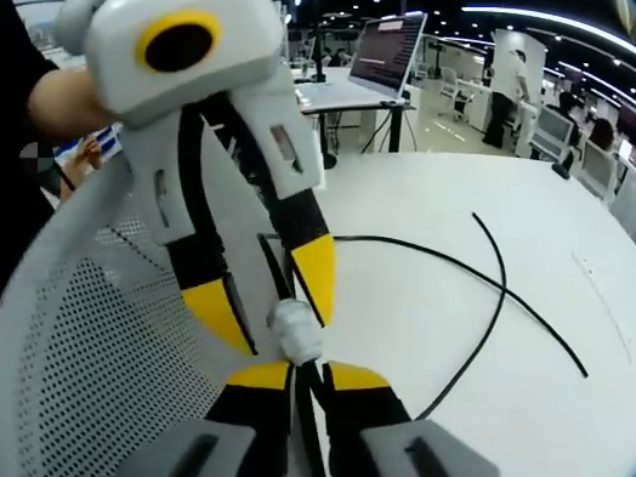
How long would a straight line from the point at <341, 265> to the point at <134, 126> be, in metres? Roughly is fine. 0.30 metres.
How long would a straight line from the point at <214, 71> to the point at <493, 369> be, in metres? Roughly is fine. 0.35 metres.
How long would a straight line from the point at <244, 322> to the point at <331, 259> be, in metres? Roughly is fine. 0.05 metres.
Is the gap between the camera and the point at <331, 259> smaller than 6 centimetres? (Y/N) N.
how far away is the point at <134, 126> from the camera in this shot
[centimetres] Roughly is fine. 8 centimetres.
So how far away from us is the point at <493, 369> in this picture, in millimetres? 219 millimetres.
